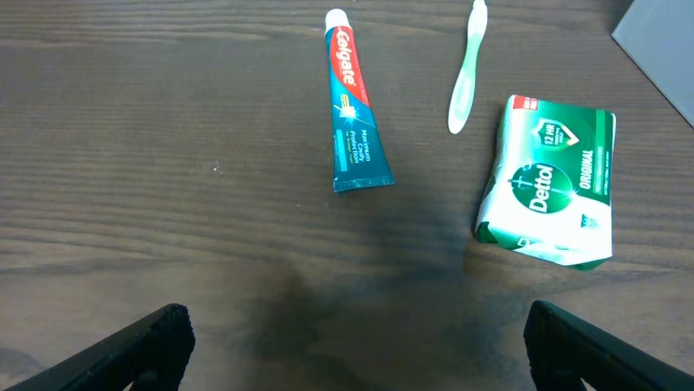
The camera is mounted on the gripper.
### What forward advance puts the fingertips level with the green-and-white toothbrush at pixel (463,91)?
164 millimeters.

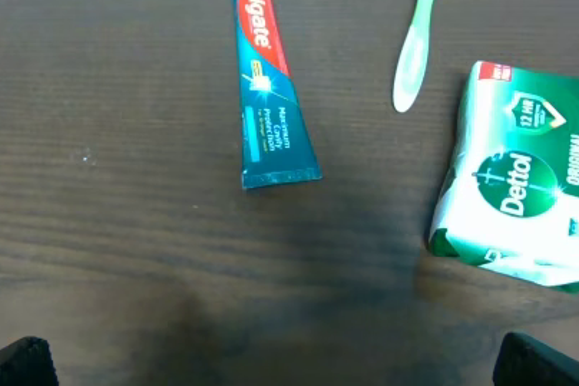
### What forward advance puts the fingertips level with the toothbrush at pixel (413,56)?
164 millimeters.

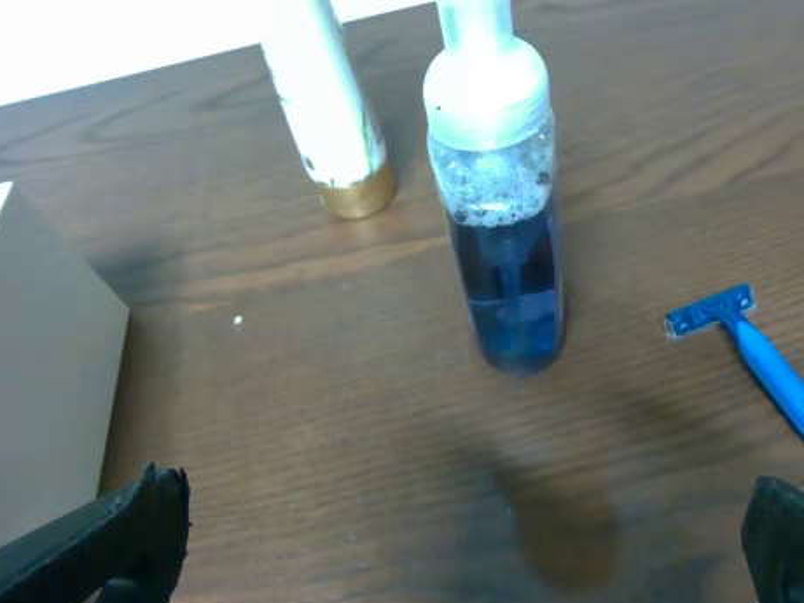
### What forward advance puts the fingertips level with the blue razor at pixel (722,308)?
156 millimeters.

